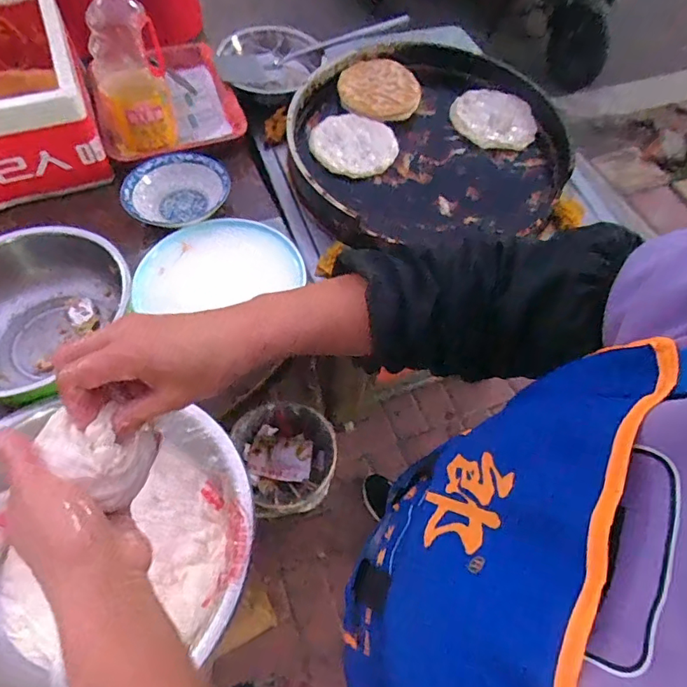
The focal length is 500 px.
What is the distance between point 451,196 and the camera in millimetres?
949

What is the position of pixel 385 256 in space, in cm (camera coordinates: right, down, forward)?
(3.2, -6.6, 37.3)

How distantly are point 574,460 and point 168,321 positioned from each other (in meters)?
0.26

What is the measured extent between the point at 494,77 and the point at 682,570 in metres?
1.19

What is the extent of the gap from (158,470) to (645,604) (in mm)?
596

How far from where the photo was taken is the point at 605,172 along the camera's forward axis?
2.26 m

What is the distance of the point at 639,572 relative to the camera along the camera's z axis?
8.05 inches

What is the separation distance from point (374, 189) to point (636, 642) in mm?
871

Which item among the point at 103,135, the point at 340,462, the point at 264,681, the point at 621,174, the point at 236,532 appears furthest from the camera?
the point at 621,174

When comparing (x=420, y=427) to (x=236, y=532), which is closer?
(x=236, y=532)

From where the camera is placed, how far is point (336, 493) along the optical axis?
1.36m

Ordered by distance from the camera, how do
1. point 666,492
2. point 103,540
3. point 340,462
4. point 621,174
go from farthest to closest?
point 621,174
point 340,462
point 103,540
point 666,492

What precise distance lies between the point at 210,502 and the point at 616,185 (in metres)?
2.34

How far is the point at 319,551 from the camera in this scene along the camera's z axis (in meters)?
1.29

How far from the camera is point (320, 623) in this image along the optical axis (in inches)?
48.83

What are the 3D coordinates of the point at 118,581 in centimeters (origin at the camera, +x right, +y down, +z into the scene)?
(-12.5, 13.3, 29.0)

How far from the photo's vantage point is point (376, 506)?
4.521 feet

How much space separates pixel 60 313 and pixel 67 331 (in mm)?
39

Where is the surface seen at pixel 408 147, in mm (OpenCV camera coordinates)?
(133, -401, 998)

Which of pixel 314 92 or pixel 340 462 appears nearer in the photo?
pixel 314 92

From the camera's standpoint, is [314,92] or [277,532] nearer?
[314,92]

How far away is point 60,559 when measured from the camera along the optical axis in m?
0.28

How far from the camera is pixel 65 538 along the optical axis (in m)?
0.28
